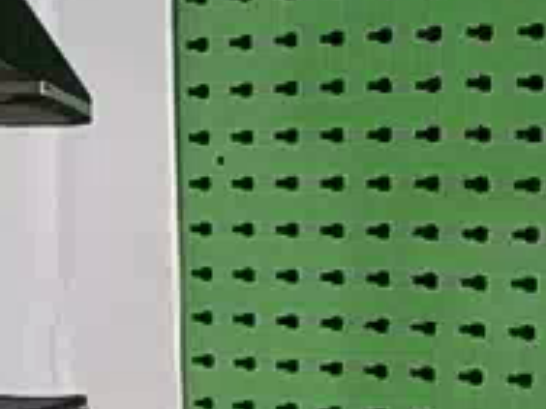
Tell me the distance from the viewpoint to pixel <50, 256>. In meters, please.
The camera is 0.572 meters from pixel <50, 256>.
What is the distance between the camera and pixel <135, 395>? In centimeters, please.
The camera is 69.3 centimeters from pixel <135, 395>.
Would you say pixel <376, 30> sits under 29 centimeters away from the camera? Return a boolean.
False
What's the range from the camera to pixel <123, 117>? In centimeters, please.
Depth: 70.0 centimeters.
